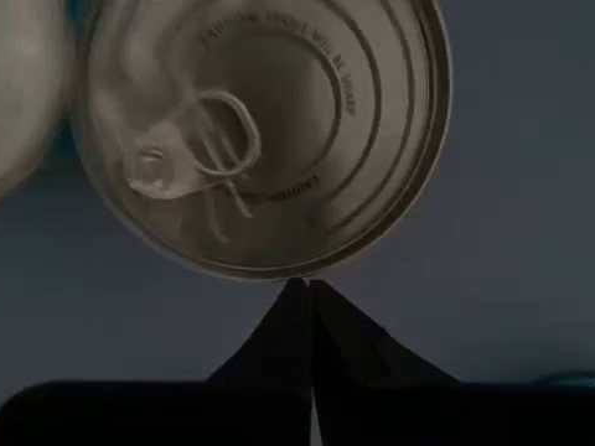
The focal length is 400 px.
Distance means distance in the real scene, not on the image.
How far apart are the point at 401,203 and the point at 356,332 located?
43 mm

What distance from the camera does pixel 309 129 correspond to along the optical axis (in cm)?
9.9

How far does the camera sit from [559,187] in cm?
14.1

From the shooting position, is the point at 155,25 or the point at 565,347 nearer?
the point at 155,25

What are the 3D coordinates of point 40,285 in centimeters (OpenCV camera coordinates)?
(-8.6, 2.1, 12.7)

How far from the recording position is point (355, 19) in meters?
0.093

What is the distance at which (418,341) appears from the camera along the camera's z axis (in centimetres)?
15.6

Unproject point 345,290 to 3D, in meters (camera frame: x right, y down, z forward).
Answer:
(0.017, 0.024, 0.144)

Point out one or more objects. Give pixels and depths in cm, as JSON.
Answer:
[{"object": "blue-labelled pull-tab tin", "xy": [262, 136], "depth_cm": 9.8}]

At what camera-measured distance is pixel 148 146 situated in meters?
0.092

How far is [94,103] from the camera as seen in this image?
8.8cm

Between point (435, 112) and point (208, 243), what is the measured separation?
64mm

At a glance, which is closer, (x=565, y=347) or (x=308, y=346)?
(x=308, y=346)

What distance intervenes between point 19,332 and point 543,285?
0.189m

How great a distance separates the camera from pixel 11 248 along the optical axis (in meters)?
0.121

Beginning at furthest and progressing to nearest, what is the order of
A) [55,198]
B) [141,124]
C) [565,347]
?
[565,347], [55,198], [141,124]

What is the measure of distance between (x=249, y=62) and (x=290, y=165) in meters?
0.026

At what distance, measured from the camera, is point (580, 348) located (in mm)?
168
